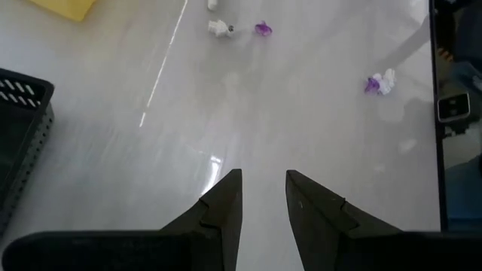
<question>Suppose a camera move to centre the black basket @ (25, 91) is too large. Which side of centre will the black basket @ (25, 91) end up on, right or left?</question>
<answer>right</answer>
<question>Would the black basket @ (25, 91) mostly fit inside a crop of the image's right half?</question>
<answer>no</answer>
